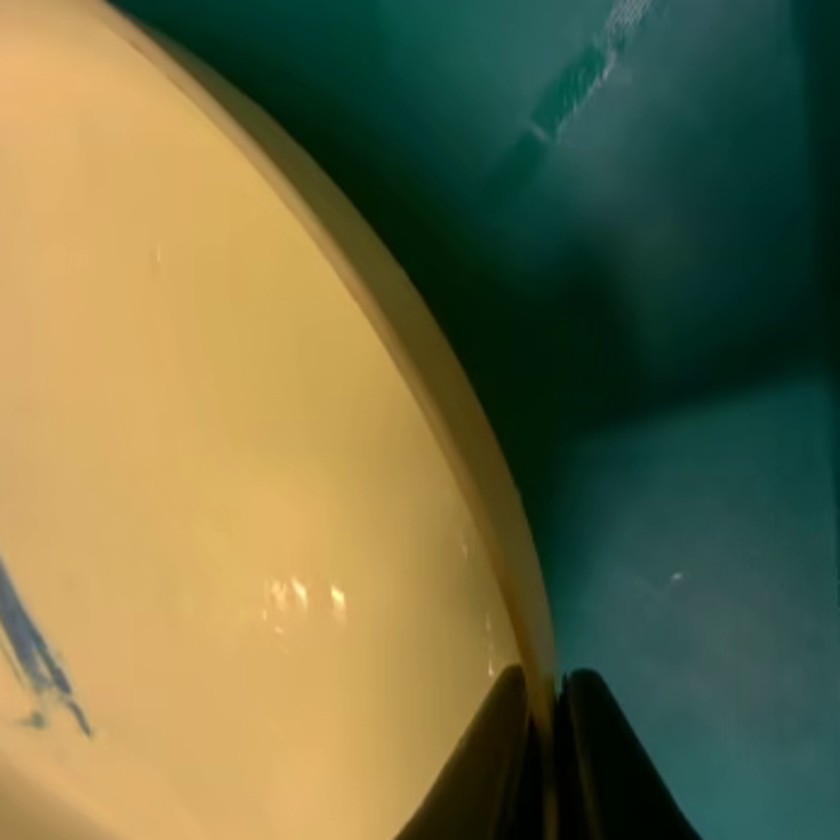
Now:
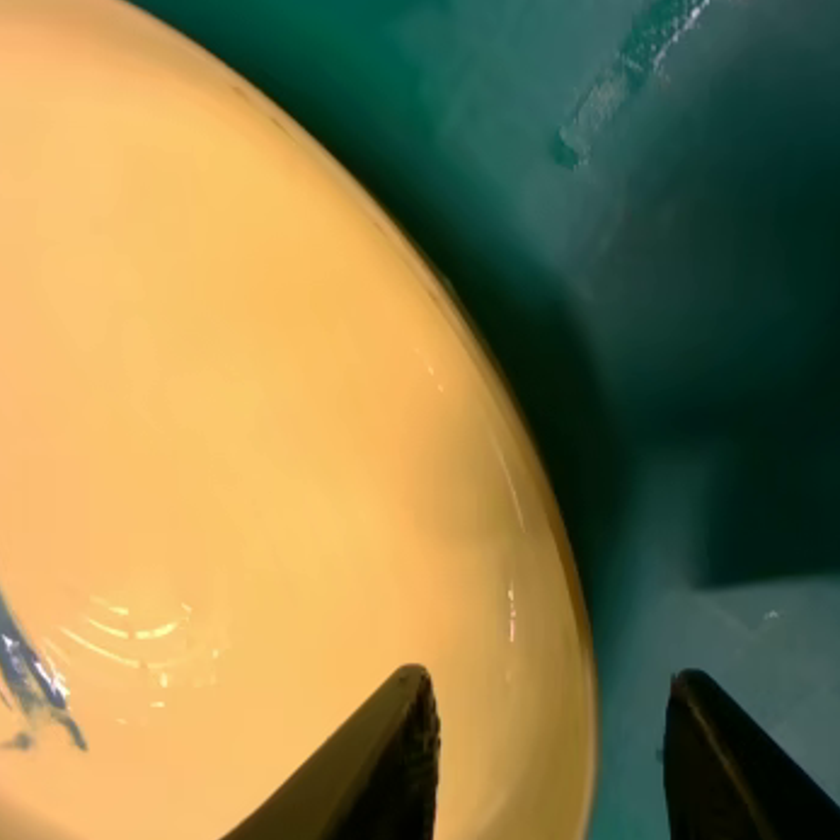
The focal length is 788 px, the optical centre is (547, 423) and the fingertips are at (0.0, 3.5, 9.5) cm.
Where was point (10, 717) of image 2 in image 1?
[24, 696]
